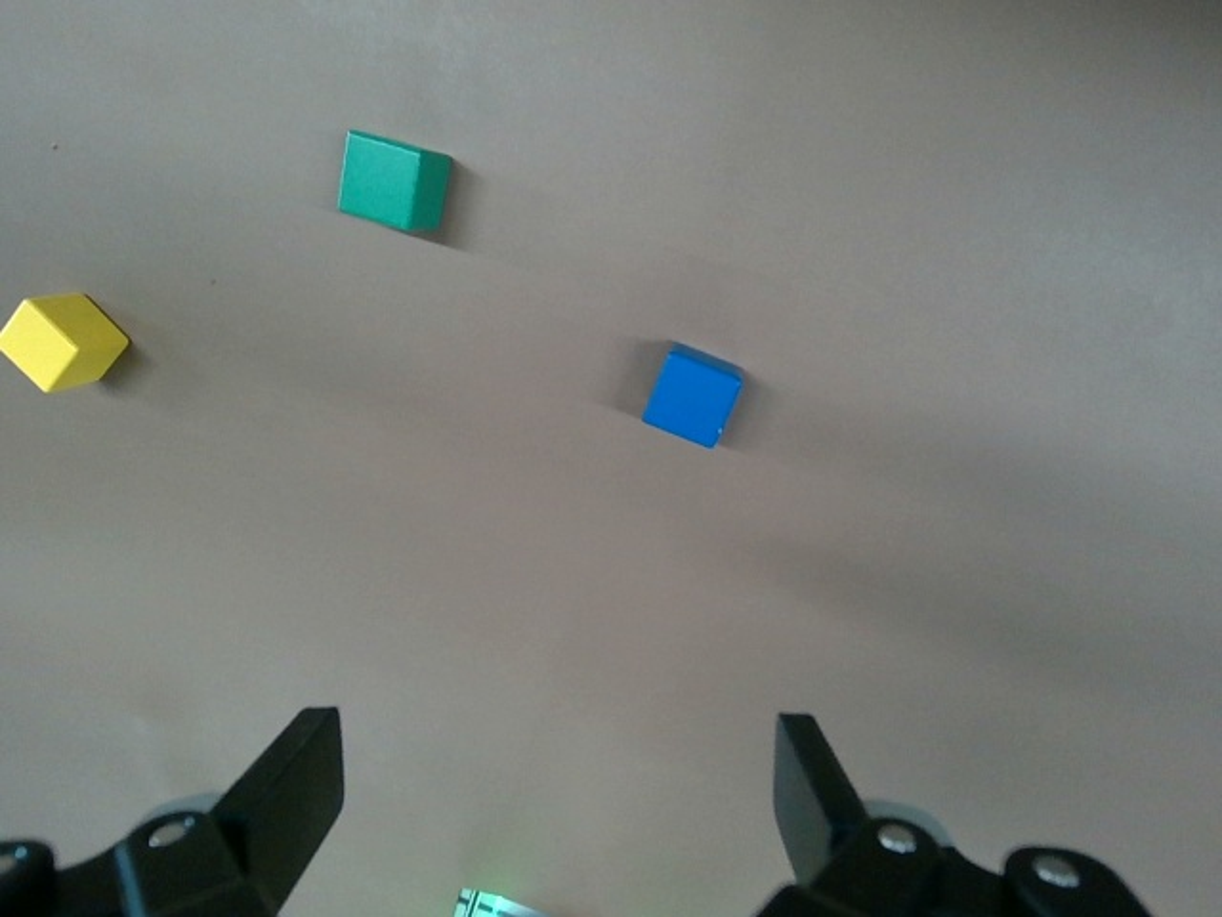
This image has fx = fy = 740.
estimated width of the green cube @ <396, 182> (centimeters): 6.6
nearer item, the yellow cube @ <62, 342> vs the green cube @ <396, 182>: green cube
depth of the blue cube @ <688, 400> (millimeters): 468
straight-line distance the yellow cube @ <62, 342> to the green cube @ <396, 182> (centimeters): 28.0
